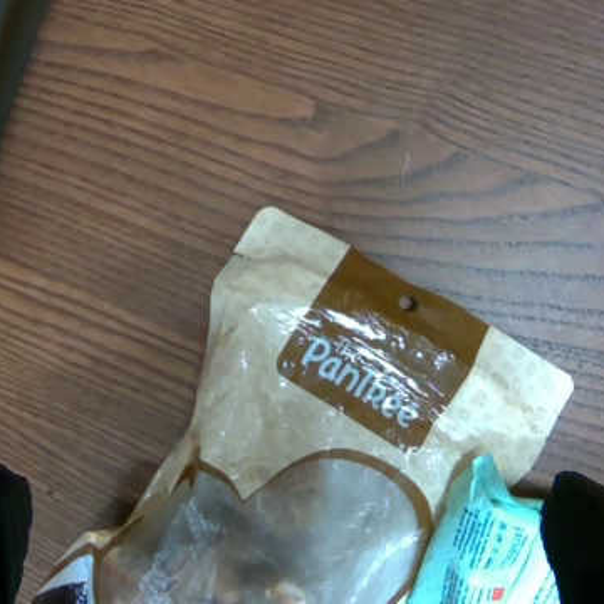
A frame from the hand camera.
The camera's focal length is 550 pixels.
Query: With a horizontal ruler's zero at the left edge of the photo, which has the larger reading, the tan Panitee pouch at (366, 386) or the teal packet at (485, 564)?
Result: The teal packet
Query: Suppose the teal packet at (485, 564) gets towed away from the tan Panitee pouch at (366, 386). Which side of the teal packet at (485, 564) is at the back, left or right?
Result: Left
